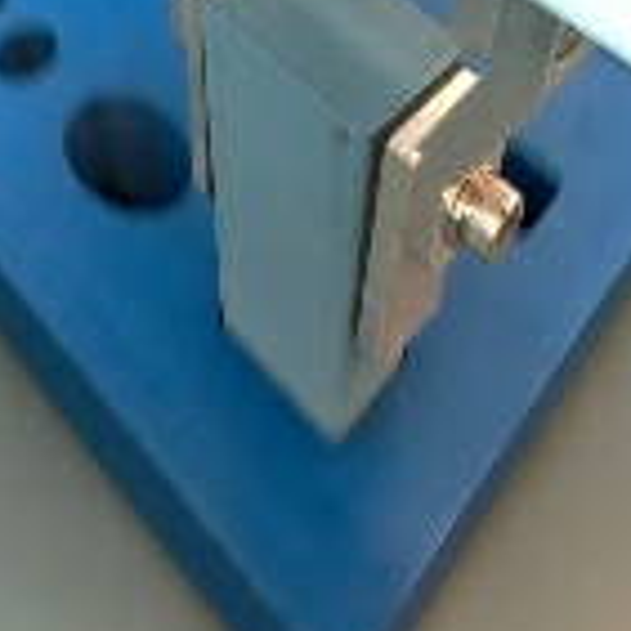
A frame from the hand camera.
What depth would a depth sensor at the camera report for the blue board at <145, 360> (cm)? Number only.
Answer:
17
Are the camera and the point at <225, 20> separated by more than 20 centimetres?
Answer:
No
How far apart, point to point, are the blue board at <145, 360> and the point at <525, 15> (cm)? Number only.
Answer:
11
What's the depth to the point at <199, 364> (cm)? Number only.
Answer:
17
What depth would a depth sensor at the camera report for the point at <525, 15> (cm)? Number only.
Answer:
10
